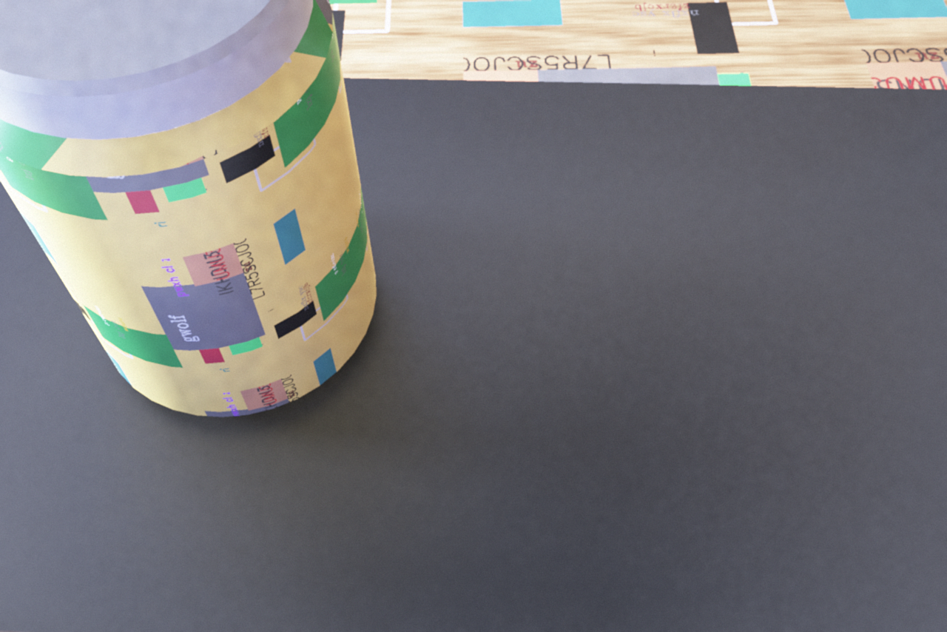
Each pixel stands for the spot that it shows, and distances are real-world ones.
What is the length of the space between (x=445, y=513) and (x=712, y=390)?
0.282 feet

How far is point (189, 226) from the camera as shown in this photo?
0.206 m

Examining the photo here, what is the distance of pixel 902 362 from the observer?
288 mm

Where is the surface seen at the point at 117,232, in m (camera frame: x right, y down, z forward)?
(-0.075, -0.018, 0.206)

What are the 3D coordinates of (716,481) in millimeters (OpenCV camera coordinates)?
(67, 45, 268)

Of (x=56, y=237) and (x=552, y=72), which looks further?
(x=552, y=72)

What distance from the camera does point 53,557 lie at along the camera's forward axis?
0.258m

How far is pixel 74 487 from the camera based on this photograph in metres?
0.269

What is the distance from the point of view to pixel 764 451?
0.273 meters

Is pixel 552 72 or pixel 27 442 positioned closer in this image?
pixel 27 442

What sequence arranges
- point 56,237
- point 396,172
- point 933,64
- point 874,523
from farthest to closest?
point 933,64
point 396,172
point 874,523
point 56,237

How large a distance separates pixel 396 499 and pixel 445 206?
0.104 m

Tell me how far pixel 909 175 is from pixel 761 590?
0.159 m

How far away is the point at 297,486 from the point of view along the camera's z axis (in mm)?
268

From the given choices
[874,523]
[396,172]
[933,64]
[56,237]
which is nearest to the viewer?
[56,237]

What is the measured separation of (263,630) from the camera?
0.809 feet

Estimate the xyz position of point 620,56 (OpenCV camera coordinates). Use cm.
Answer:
(11.7, -20.7, 78.1)

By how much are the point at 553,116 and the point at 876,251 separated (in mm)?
117

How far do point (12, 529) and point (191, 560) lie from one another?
0.166ft

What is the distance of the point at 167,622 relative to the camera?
0.248m

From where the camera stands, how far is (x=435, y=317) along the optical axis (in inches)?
11.76

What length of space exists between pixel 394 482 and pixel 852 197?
0.585 ft
